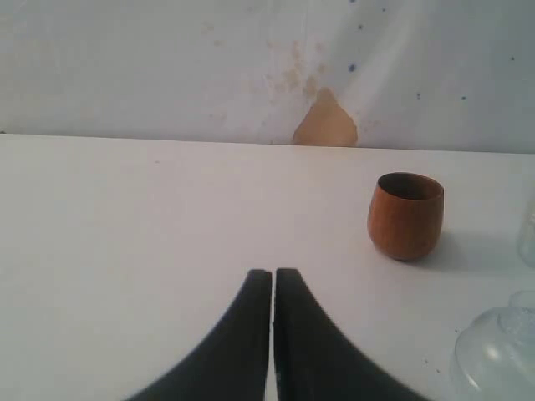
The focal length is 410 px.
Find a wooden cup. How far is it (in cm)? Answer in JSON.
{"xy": [405, 213], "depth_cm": 40.8}
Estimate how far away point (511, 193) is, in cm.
58.6
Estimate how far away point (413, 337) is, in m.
0.350
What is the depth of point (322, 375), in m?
0.066
